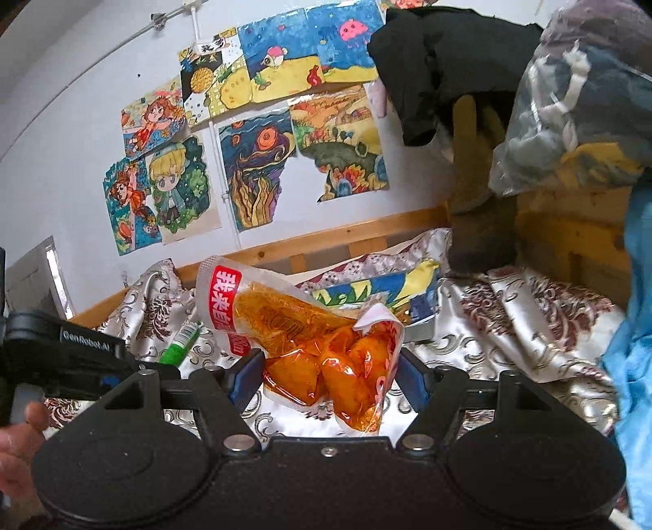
Can you estimate how far the point at [168, 361] is from the point at [211, 150]? Give it in centimetres.
92.5 centimeters.
I need to know which is nearer the camera, the point at [399, 104] or the point at [168, 361].
The point at [168, 361].
Is the separation between the point at [353, 147] and the camera under 200 centimeters?
Yes.
The point at [496, 360] or the point at [305, 137]: which one is farther away from the camera?
The point at [305, 137].
is the point at [211, 150] further away than 200 centimeters from cam
No.
What's the distance between the point at [306, 68] and the point at [305, 137]? Give it in centimetres.
25.7 centimeters.
